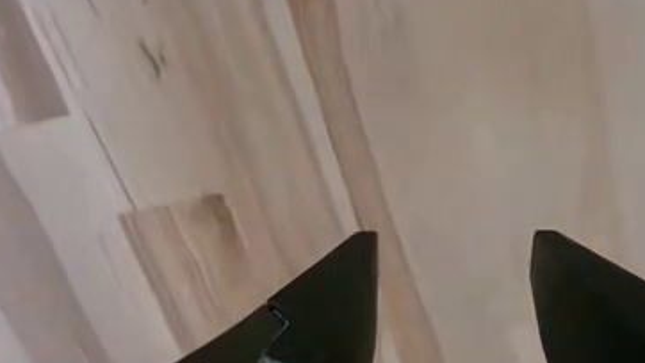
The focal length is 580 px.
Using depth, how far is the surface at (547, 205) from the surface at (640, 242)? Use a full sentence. The surface at (547, 205) and the surface at (640, 242) are 0.035 meters apart.
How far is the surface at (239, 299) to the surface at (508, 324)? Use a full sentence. Taking depth into account, the surface at (239, 299) and the surface at (508, 324) are 0.103 meters apart.
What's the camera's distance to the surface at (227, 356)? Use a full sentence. The distance between the lens and the surface at (227, 356) is 0.064 meters.
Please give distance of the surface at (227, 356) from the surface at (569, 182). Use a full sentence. The direct distance between the surface at (227, 356) and the surface at (569, 182) works out to 0.151 meters.
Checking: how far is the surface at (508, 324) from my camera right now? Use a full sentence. The camera sees the surface at (508, 324) at a depth of 0.209 meters.
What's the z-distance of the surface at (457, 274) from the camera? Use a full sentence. The surface at (457, 274) sits 0.206 meters from the camera.
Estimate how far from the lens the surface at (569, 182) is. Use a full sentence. The estimated depth of the surface at (569, 182) from the camera is 0.182 meters.
